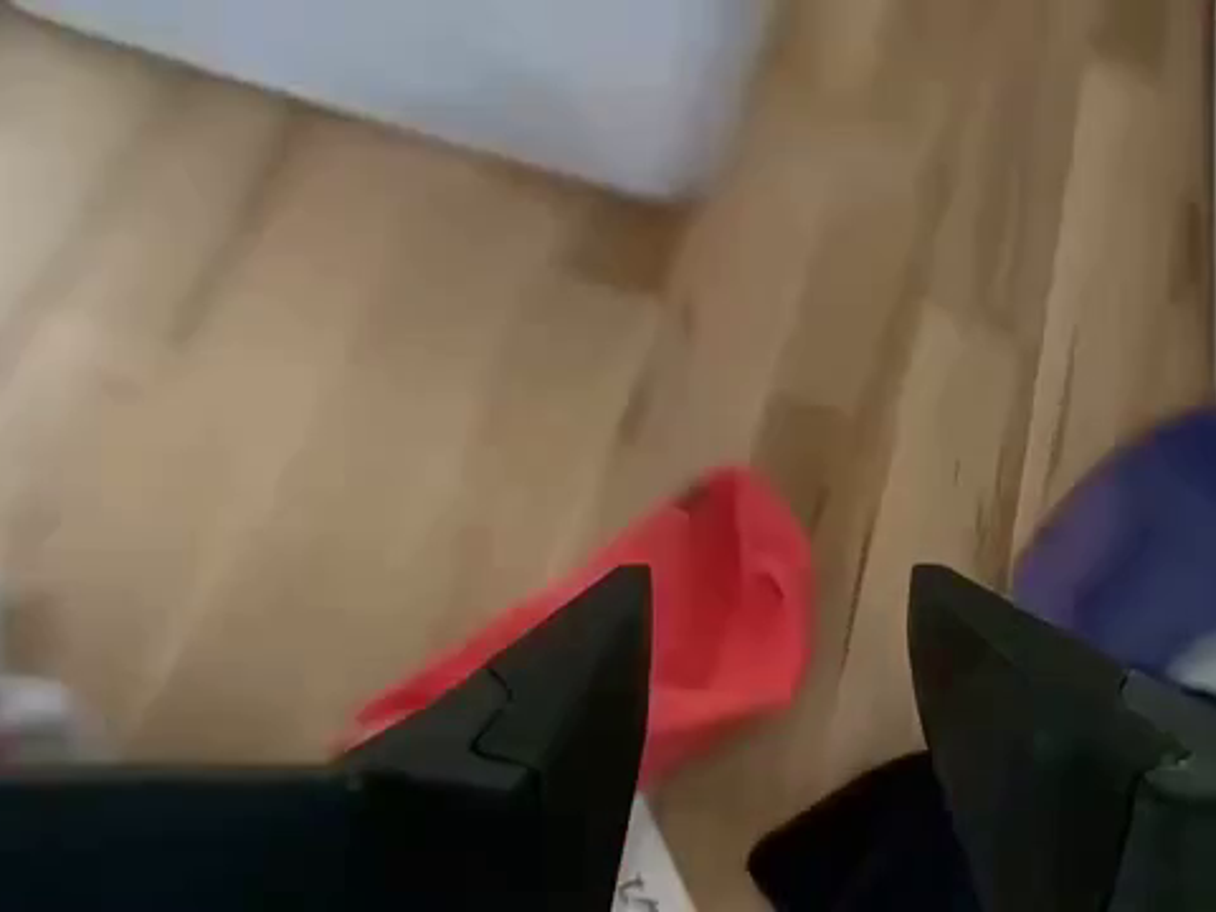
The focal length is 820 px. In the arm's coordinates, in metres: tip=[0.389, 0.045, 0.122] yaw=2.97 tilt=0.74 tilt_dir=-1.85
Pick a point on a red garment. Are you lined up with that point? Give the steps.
Red garment: pixel (687, 609)
Going straight down, the gripper lands at: (714, 699)
Gap right in the image ≈ -0.007 m
Gap up in the image ≈ 0.025 m
Image right, in the arm's axes = (cos(yaw), sin(yaw)) = (cos(2.97), sin(2.97)) = (-0.985, 0.171)
Image up, in the arm's axes = (-sin(yaw), cos(yaw)) = (-0.171, -0.985)
Move = gap right × image right + gap up × image up = -0.007 × (-0.985, 0.171) + 0.025 × (-0.171, -0.985) = (0.003, -0.026) m
New position = tip + move = (0.389, 0.045) + (0.003, -0.026) = (0.392, 0.019) m
Length of the move = √(0.003² + (-0.026)²) = 0.026 m
Lined up (within 0.02 m)? 0.026 ≥ 0.02, so no
